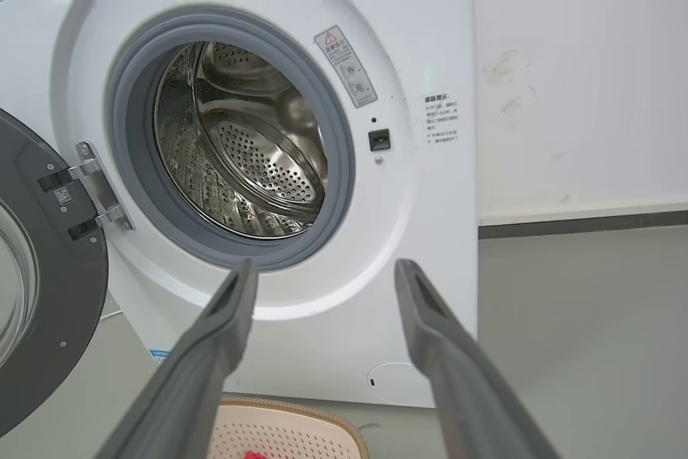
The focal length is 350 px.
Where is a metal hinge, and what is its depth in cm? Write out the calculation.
Position in the image: (86, 171)
Edges: (76, 150), (113, 223)
Size in pixels = √((113 - 76)² + (223 - 150)²) = 82 px
Real size ≈ 11.6 cm
Distance = focal length × real size / size in pixels = 350 × 11.6 / 82 = 49.5 cm
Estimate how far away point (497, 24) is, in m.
0.763
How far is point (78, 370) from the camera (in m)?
0.932
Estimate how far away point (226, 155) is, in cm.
84.5
